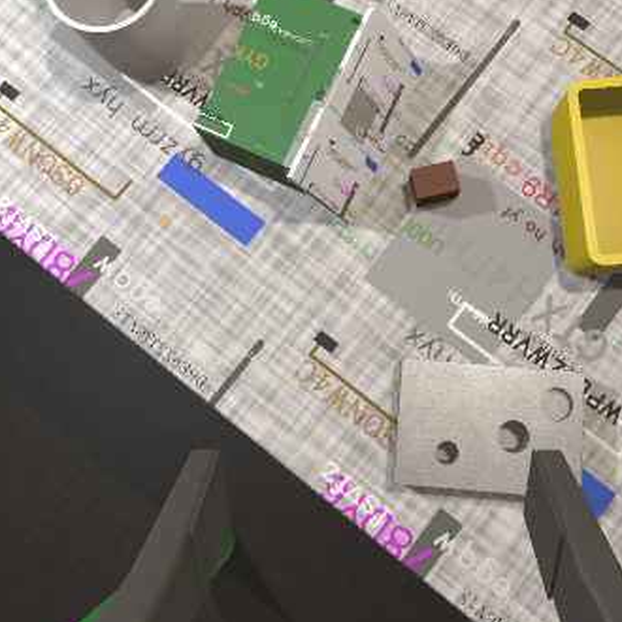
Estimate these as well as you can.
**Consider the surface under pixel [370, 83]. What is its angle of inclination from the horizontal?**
55°.

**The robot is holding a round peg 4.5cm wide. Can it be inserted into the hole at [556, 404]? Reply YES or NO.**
NO.

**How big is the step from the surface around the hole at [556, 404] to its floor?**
0.7cm.

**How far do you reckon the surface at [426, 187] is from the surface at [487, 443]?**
19.4cm.

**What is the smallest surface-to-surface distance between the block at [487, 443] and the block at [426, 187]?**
11.9cm.

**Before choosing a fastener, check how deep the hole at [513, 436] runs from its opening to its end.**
2.1cm.

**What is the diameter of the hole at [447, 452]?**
1.7cm.

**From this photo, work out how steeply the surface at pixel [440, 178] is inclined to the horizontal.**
0°.

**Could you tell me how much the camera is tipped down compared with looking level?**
81°.

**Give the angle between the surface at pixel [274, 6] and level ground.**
0°.

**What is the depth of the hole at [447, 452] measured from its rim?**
2.0cm.

